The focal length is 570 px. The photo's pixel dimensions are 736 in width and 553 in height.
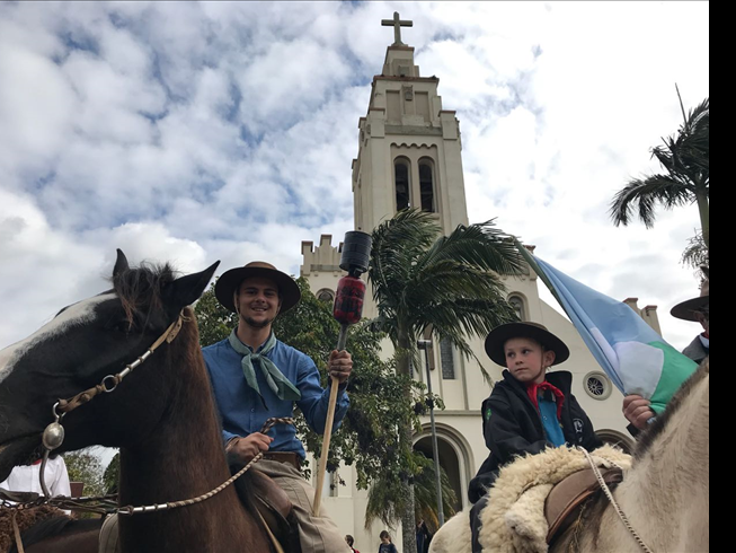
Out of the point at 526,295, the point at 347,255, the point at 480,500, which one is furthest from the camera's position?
the point at 526,295

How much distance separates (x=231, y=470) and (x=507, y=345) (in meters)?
1.85

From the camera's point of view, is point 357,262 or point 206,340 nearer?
point 357,262

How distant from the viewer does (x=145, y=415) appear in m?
2.09

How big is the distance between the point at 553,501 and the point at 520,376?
117 centimetres

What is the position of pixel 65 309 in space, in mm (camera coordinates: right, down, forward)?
(-1134, 125, 2084)

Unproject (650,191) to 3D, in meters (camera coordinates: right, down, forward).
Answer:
(6.26, -1.89, 12.91)

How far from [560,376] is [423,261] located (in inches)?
286

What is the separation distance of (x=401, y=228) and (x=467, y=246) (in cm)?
134

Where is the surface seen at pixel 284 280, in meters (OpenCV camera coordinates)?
(-0.49, 0.02, 3.31)

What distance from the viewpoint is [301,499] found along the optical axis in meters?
2.79

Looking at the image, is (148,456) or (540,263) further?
(540,263)

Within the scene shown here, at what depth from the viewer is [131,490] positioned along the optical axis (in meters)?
2.14

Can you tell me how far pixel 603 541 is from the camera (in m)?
2.11

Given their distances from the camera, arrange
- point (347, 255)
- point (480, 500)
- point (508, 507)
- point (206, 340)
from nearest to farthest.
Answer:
point (508, 507), point (480, 500), point (347, 255), point (206, 340)

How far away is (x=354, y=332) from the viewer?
12148 mm

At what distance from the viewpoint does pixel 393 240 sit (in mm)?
11020

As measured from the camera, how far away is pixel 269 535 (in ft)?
8.52

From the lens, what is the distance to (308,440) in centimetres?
1090

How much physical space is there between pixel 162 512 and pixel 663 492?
1768mm

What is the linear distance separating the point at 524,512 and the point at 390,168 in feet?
74.4

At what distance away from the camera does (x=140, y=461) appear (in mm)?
2137
